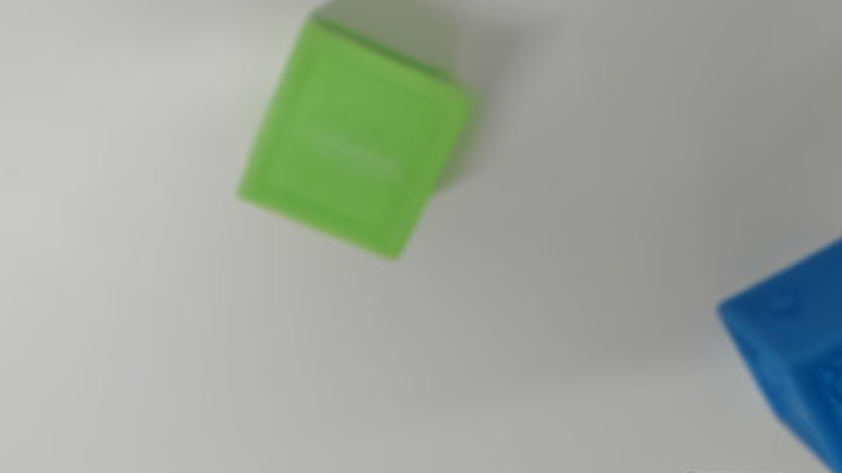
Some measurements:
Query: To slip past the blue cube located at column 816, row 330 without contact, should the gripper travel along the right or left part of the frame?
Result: Left.
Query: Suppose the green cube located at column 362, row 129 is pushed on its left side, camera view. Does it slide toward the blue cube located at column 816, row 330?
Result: Yes.
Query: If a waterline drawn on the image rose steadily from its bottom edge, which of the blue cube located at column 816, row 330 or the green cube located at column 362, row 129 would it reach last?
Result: The green cube.
